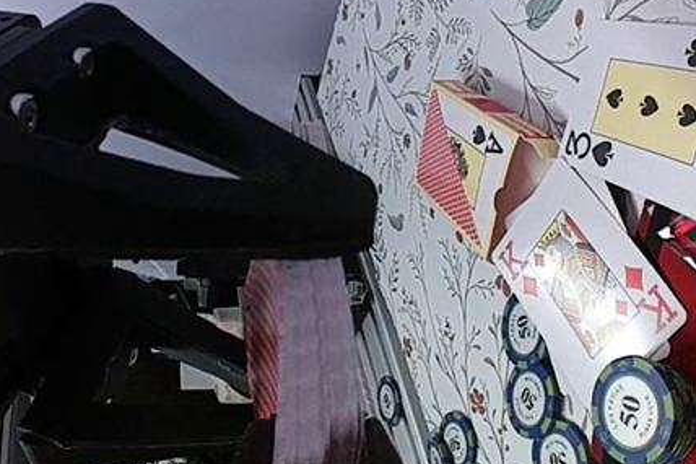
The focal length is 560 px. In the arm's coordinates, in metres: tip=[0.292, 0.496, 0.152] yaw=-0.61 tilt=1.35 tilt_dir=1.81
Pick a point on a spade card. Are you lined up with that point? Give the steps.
Spade card: at (659, 111)
Going straight down, the gripper lands at: (317, 440)
Offset right in the picture: about -0.018 m (measured in the arm's xy plane; from this camera angle, the point appears right of the landing spot)
Offset up in the picture: about 0.082 m
Picture right, in the arm's axes = (cos(yaw), sin(yaw)) = (cos(-0.61), sin(-0.61)) = (0.820, -0.573)
Picture up, in the arm's axes = (-sin(yaw), cos(yaw)) = (0.573, 0.820)
Move = offset right * picture right + offset up * picture up = -0.018 * (0.820, -0.573) + 0.082 * (0.573, 0.820) = (0.032, 0.078) m
New position = tip + move = (0.292, 0.496) + (0.032, 0.078) = (0.324, 0.574) m
Length of the move = sqrt(0.032^2 + 0.078^2) = 0.084 m
Lined up (within 0.02 m)? 0.084 >= 0.02, so no
